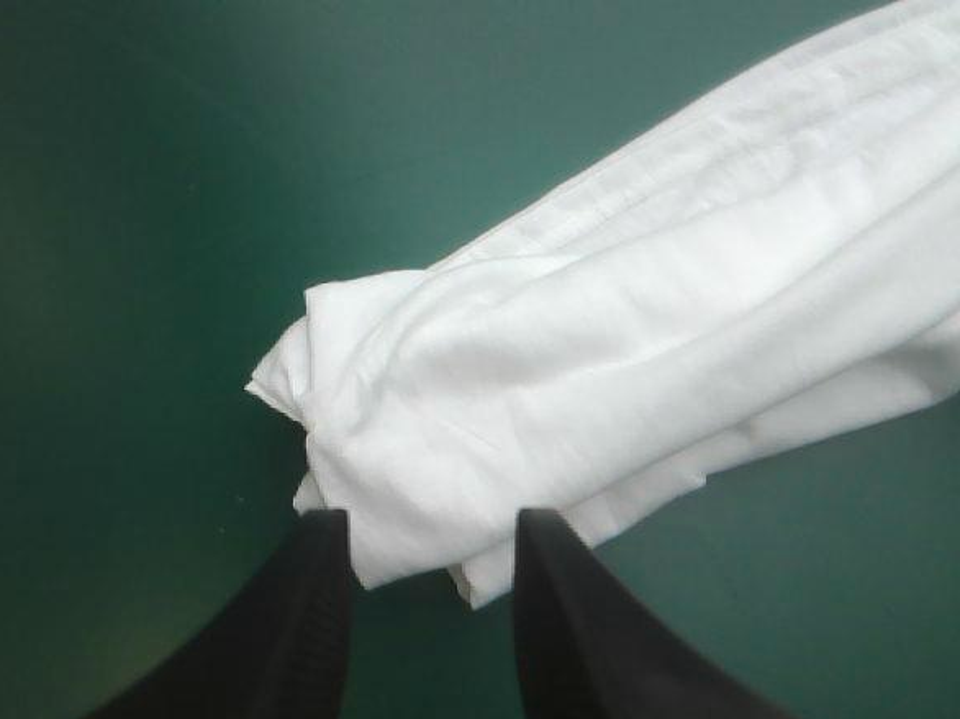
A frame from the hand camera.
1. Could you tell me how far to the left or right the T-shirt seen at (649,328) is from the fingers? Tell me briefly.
2.9 inches to the right, approximately.
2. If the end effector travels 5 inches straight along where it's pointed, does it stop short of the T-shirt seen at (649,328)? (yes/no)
Yes.
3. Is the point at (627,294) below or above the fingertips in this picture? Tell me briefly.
The point at (627,294) appears above the fingertips in the picture.
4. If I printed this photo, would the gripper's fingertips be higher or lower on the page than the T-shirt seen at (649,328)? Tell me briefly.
The gripper's fingertips are lower in the photo.
